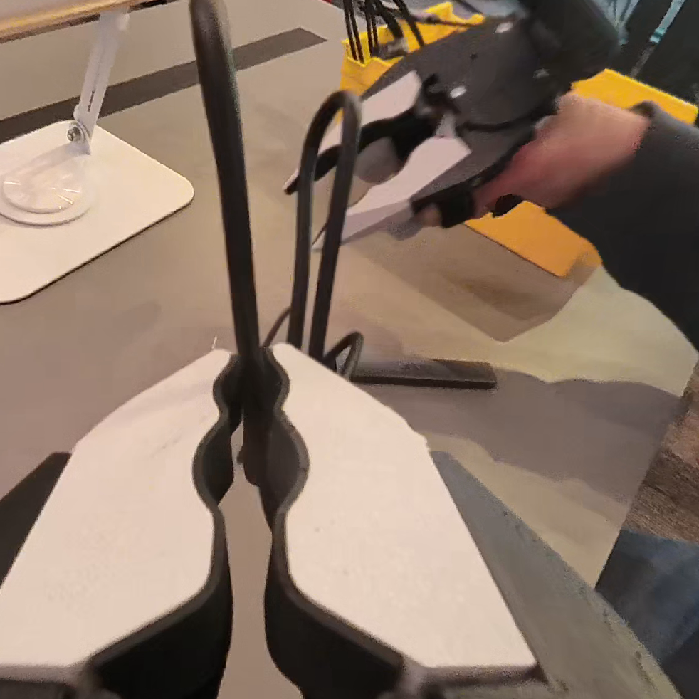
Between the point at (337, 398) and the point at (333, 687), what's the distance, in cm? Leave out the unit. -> 5.1
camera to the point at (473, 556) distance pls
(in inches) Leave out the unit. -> 3.0
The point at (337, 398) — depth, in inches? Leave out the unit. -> 4.2
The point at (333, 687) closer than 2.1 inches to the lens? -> nope
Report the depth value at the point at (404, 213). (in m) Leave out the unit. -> 0.355
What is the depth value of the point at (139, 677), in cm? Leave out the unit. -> 6.0
